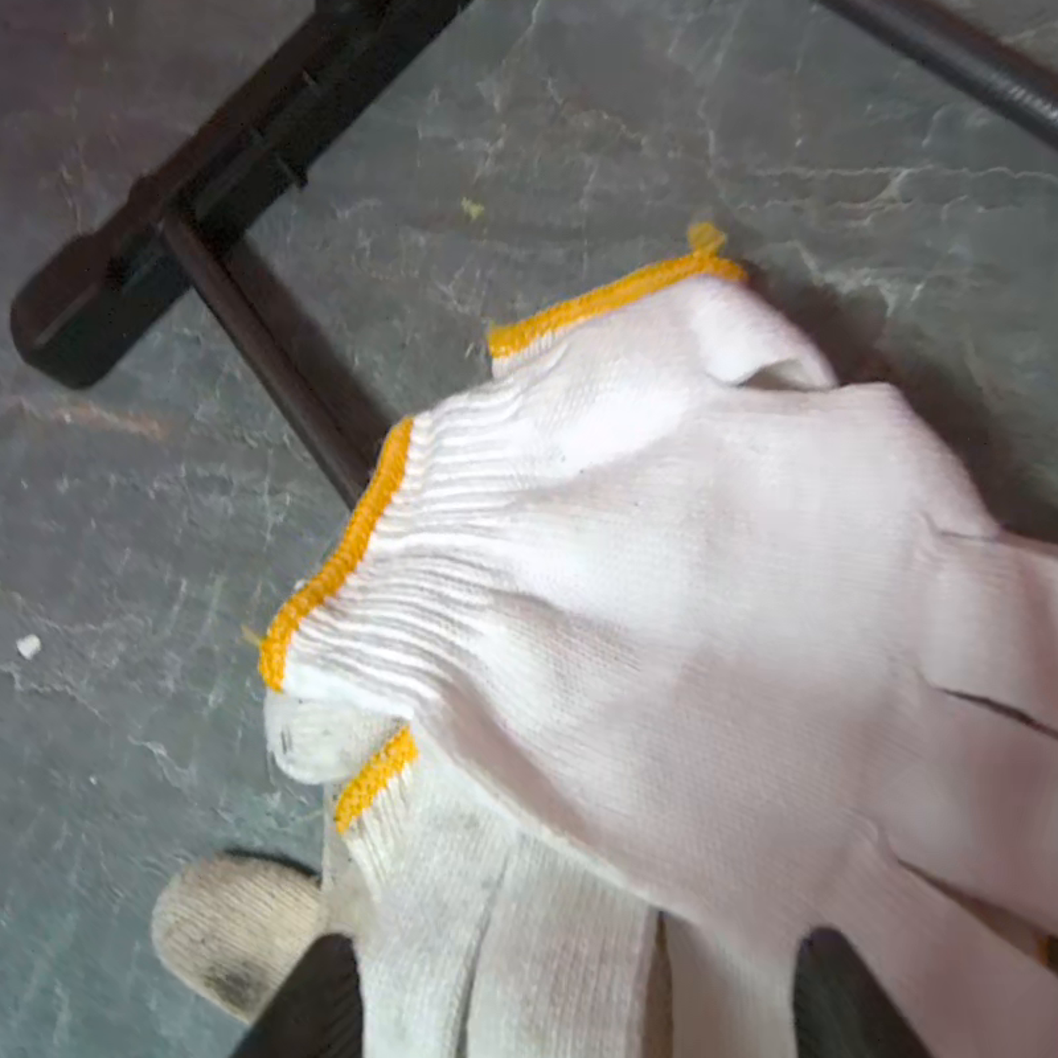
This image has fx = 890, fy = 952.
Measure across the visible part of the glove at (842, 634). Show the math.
True size ≈ 9.3 cm
Edge pixels: (669, 912), (953, 458)
Size in pixels = √((953 - 669)² + (912 - 458)²) = 536 px
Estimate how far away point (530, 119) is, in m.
0.28
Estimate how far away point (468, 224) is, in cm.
28.1
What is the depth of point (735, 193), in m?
0.25
